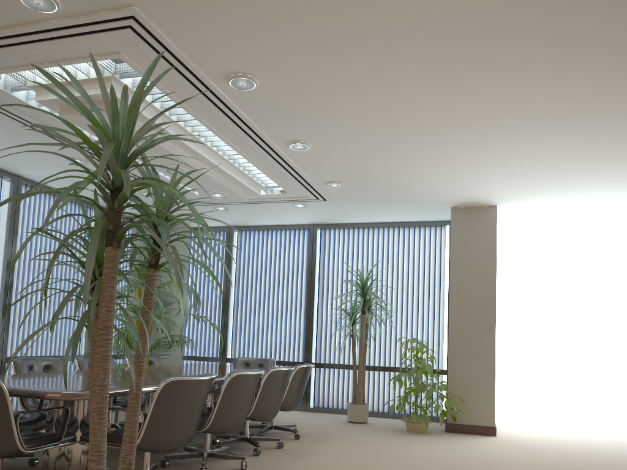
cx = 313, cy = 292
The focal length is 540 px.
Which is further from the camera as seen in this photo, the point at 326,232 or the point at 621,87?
the point at 326,232

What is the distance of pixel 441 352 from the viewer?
8.19 meters

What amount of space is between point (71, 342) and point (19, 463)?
3.33 meters

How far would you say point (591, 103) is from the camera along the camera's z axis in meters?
4.16

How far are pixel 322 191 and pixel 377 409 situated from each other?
3532 millimetres

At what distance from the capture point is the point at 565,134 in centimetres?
478

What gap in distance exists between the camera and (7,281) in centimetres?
663

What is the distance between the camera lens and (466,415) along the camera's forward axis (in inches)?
280

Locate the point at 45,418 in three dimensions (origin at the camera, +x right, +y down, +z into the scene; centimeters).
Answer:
(-226, 106, 454)

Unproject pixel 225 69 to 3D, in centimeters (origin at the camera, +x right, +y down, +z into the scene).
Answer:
(-63, -159, 386)

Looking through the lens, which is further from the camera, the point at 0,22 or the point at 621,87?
the point at 621,87

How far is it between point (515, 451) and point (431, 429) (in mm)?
1462

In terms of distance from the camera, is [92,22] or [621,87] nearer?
[92,22]

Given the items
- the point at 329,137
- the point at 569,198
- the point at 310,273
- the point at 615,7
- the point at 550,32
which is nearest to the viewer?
the point at 615,7

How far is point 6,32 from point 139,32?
88 cm

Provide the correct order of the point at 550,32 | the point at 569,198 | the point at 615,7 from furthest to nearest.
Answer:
the point at 569,198
the point at 550,32
the point at 615,7

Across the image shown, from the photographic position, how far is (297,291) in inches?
354

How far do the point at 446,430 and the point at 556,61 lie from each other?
193 inches

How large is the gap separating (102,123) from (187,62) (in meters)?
2.31

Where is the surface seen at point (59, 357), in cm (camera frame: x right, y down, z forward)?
(-352, 90, 749)

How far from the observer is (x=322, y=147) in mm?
5330

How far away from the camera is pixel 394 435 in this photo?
6.73 m

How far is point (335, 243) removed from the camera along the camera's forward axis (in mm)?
8879
